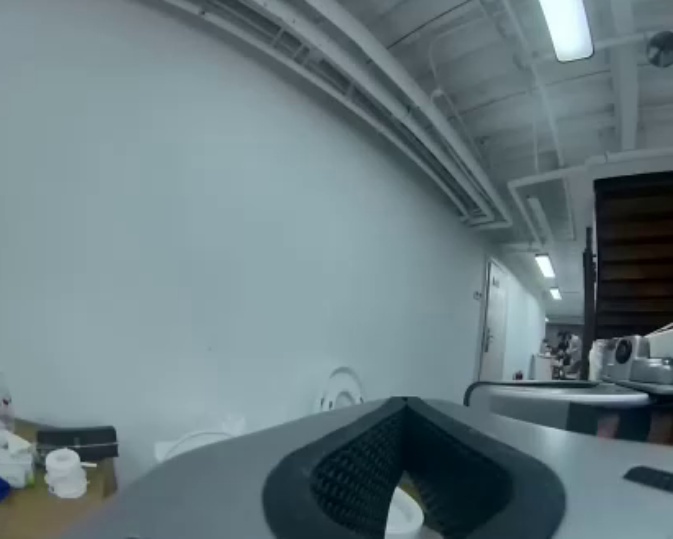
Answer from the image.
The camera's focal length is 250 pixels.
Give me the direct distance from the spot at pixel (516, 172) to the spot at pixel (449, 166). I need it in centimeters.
Around 88cm, point to point.

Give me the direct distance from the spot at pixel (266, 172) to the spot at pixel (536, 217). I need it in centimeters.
Around 264cm, point to point.

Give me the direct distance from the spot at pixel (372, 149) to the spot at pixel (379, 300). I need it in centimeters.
Around 109cm, point to point.

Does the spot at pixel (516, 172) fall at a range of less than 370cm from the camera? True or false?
True.

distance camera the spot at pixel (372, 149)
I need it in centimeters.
Somewhere near 170cm.

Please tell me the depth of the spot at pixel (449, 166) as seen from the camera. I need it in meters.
Roughly 1.71m from the viewpoint.

